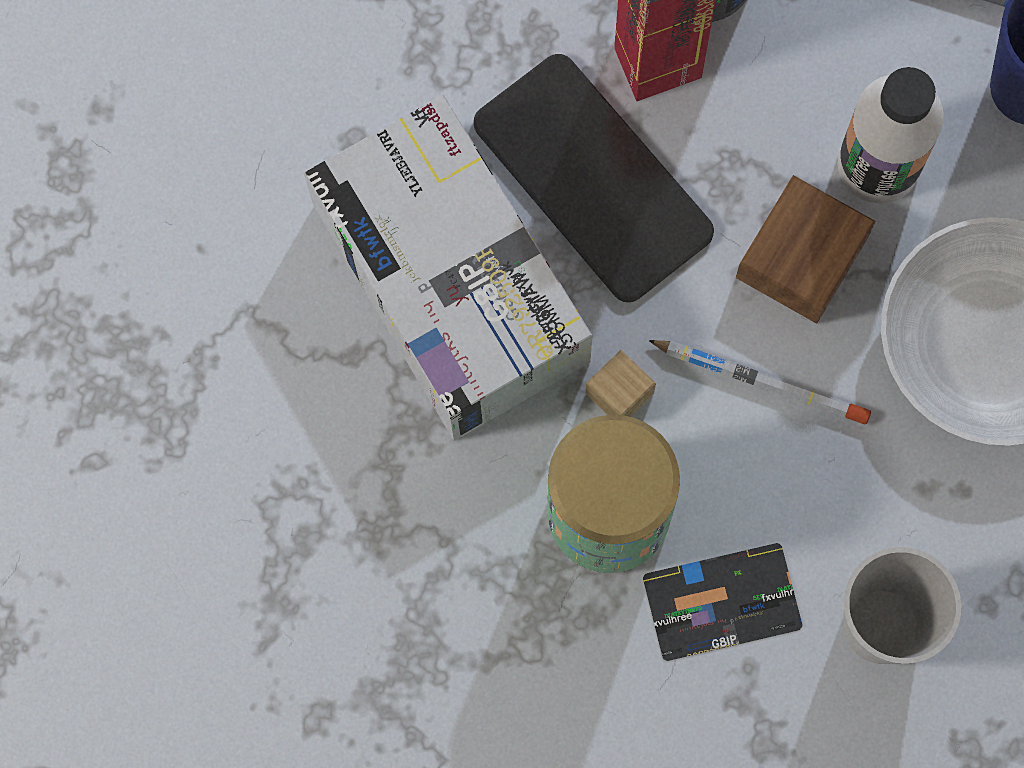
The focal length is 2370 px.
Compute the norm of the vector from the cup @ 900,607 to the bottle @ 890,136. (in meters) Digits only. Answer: 0.28
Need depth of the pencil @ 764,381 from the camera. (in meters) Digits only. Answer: 1.44
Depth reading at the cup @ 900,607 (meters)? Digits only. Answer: 1.41
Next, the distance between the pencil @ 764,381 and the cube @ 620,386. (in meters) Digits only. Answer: 0.09
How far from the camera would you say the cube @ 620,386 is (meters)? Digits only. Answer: 1.42
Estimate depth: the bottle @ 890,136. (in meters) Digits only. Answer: 1.38
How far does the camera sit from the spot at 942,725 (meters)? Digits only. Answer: 1.40
